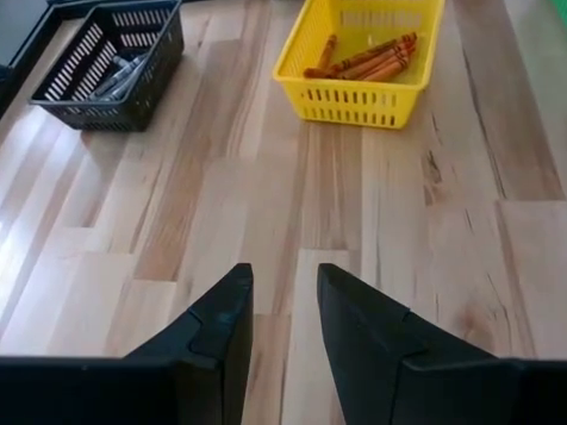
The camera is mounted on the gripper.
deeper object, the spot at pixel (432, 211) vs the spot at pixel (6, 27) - the spot at pixel (6, 27)
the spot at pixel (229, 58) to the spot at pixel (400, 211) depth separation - 128 mm
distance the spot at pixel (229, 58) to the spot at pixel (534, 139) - 292 mm
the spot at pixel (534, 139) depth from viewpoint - 299 mm
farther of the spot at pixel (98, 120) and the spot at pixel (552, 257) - the spot at pixel (98, 120)
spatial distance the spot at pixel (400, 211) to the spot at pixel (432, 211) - 22 mm
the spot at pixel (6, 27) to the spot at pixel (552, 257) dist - 3311 mm
